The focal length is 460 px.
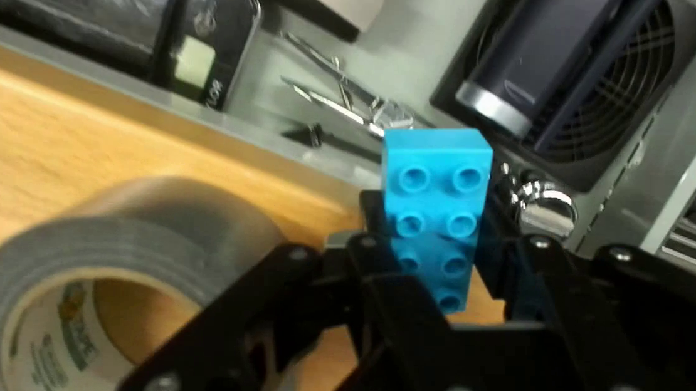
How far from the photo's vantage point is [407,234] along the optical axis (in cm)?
15.6

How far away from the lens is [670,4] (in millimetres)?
280

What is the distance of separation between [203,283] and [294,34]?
214 millimetres

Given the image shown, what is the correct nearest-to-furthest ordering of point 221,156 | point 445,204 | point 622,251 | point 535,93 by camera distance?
1. point 622,251
2. point 445,204
3. point 221,156
4. point 535,93

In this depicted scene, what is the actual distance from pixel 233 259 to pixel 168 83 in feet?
0.657

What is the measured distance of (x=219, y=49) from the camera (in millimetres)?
295

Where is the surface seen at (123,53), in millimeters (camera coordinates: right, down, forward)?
(-143, -90, 291)

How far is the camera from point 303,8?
27.5cm

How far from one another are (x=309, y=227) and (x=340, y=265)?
56 millimetres

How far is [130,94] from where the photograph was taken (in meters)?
0.206

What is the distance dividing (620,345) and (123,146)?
6.86 inches

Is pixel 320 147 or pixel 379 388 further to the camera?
pixel 320 147

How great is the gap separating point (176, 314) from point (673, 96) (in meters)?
0.331

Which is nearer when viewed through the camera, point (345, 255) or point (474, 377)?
point (474, 377)

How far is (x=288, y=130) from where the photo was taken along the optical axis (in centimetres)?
32.5

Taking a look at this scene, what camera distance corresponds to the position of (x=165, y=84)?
0.988 ft

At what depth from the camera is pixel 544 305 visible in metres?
0.102

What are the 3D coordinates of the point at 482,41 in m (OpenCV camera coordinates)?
(0.087, -0.100, 0.297)

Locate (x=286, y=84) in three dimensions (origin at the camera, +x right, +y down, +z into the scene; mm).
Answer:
(-42, -77, 317)

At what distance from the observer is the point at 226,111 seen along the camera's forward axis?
31.4 centimetres

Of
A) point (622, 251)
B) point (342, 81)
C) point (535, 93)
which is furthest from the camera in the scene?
point (342, 81)

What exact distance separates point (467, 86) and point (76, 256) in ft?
0.705

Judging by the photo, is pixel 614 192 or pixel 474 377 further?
pixel 614 192
